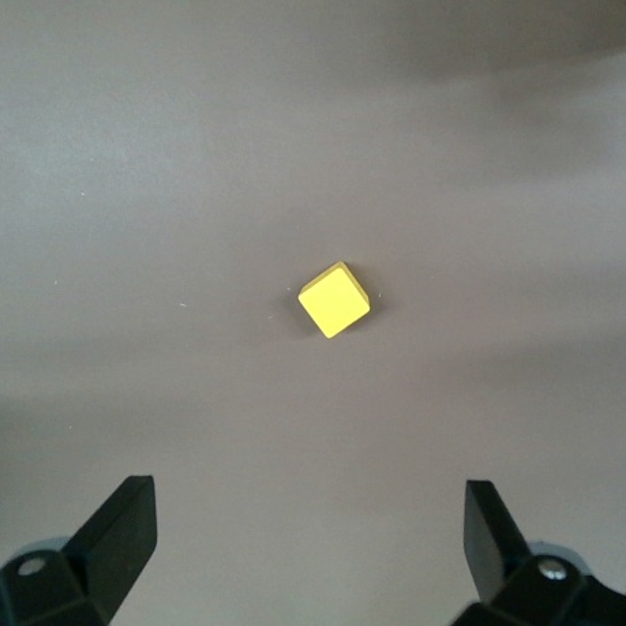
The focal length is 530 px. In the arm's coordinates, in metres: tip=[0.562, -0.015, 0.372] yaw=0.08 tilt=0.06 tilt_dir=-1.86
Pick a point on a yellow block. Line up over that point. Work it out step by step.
Yellow block: at (336, 302)
Going straight down, the gripper lands at: (342, 304)
Offset right in the picture ≈ -0.006 m
Offset up in the picture ≈ 0.002 m
Picture right, in the arm's axes = (cos(yaw), sin(yaw)) = (cos(0.08), sin(0.08)) = (0.997, 0.080)
Picture up, in the arm's axes = (-sin(yaw), cos(yaw)) = (-0.080, 0.997)
Move = offset right × picture right + offset up × picture up = -0.006 × (0.997, 0.080) + 0.002 × (-0.080, 0.997) = (-0.006, 0.002) m
New position = tip + move = (0.562, -0.015) + (-0.006, 0.002) = (0.556, -0.013) m
Distance to move = √((-0.006)² + 0.002²) = 0.006 m
Lined up before the move (within 0.02 m)? 0.006 < 0.02, so yes
